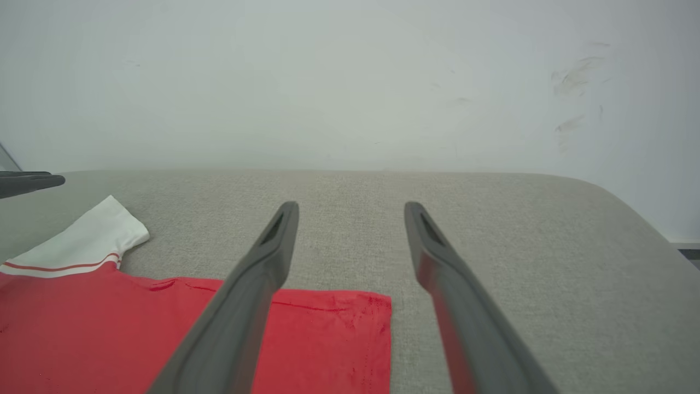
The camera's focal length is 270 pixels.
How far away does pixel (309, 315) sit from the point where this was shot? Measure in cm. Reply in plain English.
The camera sees pixel (309, 315) at a depth of 22.1 cm.

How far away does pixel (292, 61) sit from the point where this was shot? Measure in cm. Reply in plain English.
The camera sees pixel (292, 61) at a depth of 50.1 cm.

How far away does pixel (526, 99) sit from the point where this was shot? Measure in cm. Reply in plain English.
The camera sees pixel (526, 99) at a depth of 48.8 cm.

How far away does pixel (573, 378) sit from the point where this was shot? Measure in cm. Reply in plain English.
The camera sees pixel (573, 378) at a depth of 17.8 cm.

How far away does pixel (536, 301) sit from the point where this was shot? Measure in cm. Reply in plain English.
The camera sees pixel (536, 301) at a depth of 22.6 cm.

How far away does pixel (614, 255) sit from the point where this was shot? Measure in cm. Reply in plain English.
The camera sees pixel (614, 255) at a depth of 26.4 cm.

